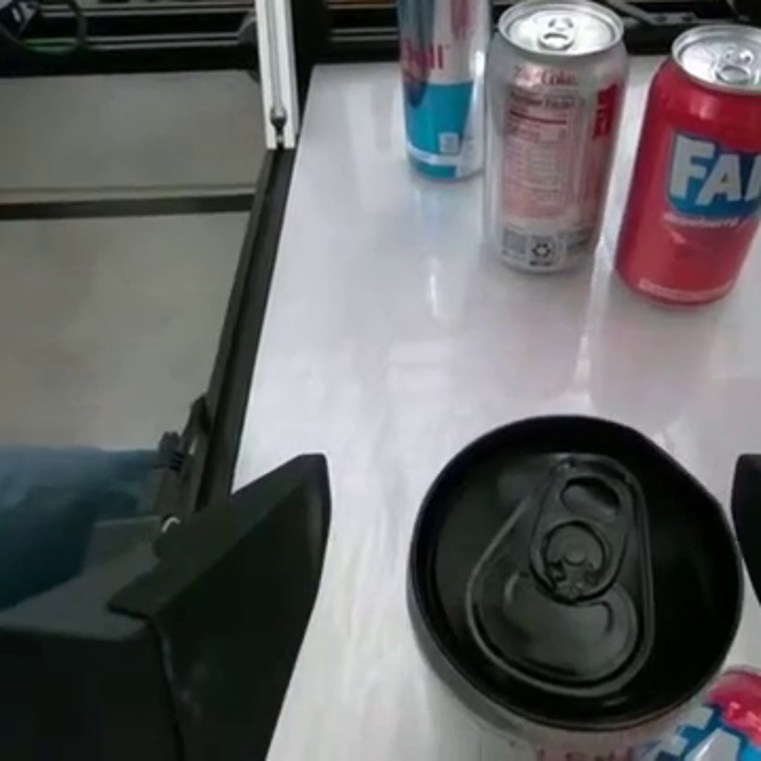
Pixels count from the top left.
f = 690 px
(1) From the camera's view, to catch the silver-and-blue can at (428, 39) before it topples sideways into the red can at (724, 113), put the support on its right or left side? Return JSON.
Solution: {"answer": "right"}
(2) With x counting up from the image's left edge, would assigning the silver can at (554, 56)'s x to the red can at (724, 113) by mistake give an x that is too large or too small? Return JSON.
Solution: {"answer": "too small"}
